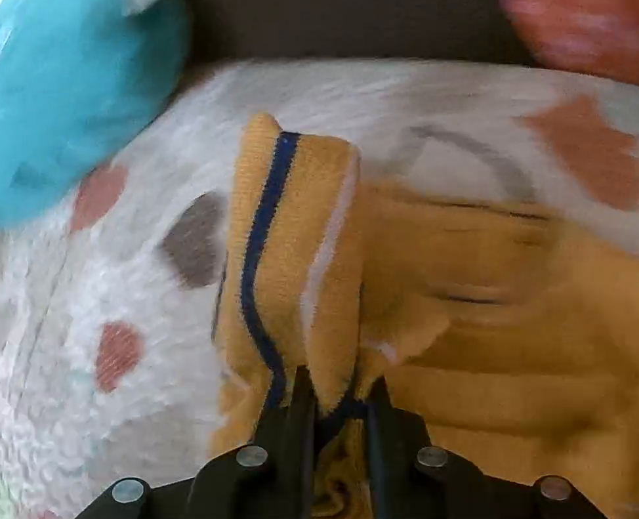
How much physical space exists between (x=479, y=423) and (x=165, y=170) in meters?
0.339

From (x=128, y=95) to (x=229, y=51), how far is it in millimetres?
127

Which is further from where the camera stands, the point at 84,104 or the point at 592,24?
the point at 84,104

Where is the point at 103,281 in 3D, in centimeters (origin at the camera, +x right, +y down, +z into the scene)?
(-20.2, 2.0, 34.0)

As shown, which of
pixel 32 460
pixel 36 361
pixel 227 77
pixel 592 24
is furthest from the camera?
pixel 227 77

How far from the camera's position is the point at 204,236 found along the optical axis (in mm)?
317

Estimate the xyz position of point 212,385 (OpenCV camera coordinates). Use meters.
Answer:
(-0.075, 0.087, 0.264)

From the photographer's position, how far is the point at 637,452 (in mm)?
131

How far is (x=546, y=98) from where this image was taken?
0.895 feet

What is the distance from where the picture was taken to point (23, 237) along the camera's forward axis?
0.412m

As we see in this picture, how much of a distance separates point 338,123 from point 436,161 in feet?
0.301

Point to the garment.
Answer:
(288, 266)

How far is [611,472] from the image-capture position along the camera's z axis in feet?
0.428

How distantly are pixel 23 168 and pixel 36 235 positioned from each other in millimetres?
96

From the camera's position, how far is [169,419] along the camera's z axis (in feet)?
0.865

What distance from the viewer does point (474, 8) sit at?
0.880 feet

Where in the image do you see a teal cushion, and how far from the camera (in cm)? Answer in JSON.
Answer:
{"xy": [65, 95], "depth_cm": 31.1}

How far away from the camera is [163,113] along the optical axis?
402 millimetres

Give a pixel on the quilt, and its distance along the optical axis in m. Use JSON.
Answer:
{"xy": [33, 357], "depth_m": 0.336}

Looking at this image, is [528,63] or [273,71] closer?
[528,63]
